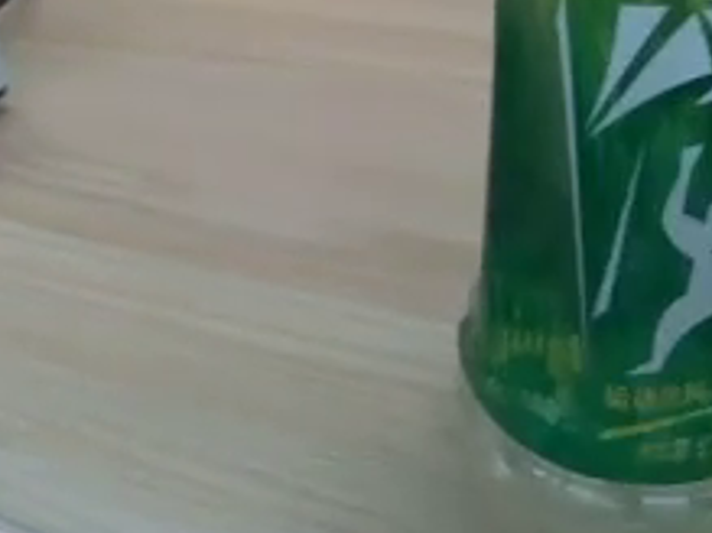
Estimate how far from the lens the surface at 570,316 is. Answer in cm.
18.9 cm.
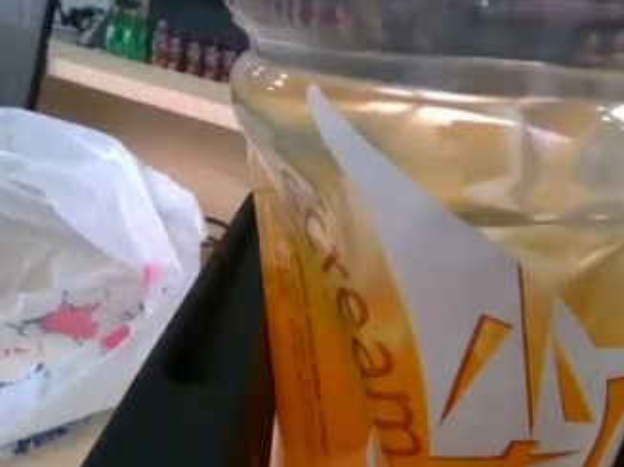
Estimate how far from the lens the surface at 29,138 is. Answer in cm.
50.7 cm.
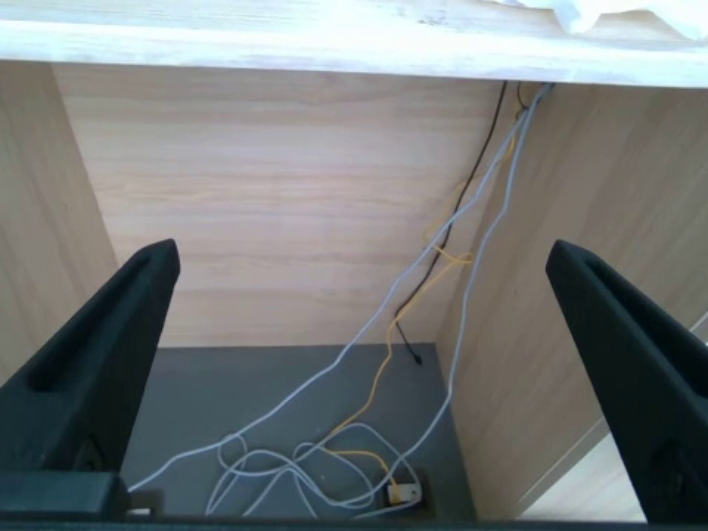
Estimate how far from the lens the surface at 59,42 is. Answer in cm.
22.4 cm.
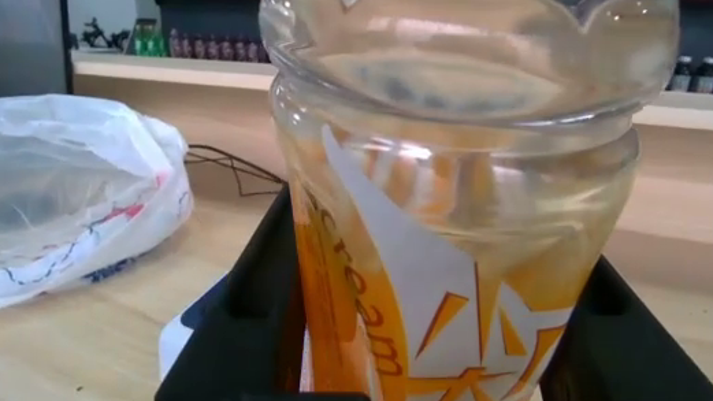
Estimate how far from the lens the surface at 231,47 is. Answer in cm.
211.4 cm.
